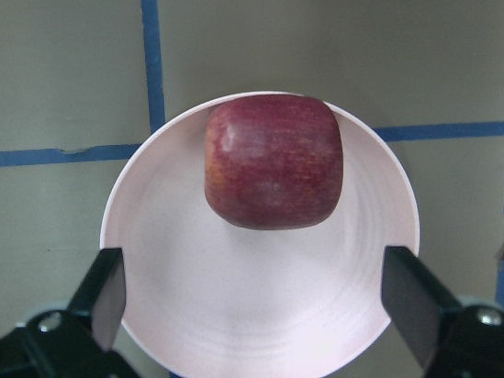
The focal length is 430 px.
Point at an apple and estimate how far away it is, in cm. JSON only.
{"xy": [274, 146], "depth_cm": 20.4}
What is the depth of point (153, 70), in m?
0.266
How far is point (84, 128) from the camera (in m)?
0.271
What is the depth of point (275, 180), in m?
0.203
